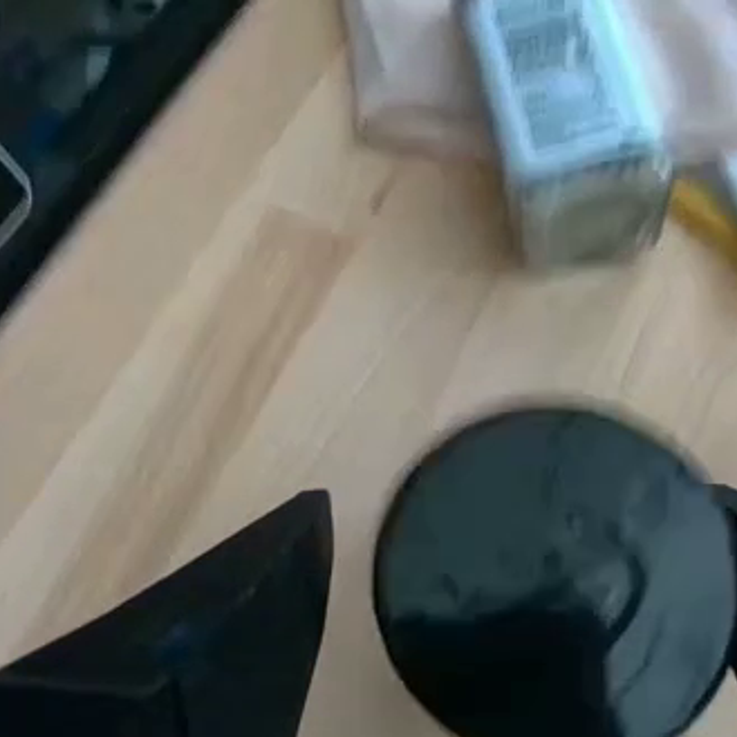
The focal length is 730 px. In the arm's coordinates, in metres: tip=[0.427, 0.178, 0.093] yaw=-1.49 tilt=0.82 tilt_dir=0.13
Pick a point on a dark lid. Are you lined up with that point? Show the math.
Dark lid: pixel (556, 576)
Going straight down, the gripper lands at: (507, 530)
Offset right in the image ~ 0.004 m
Offset up in the image ~ -0.012 m
Image right, in the arm's axes = (cos(yaw), sin(yaw)) = (cos(-1.49), sin(-1.49)) = (0.081, -0.997)
Image up, in the arm's axes = (-sin(yaw), cos(yaw)) = (0.997, 0.081)
Move = offset right * image right + offset up * image up = 0.004 * (0.081, -0.997) + (-0.012) * (0.997, 0.081) = (-0.012, -0.005) m
Target = tip + move = (0.427, 0.178) + (-0.012, -0.005) = (0.415, 0.173) m
Length of the move = sqrt((-0.012)**2 + (-0.005)**2) = 0.013 m
Lined up (within 0.02 m)? 0.013 < 0.02, so yes
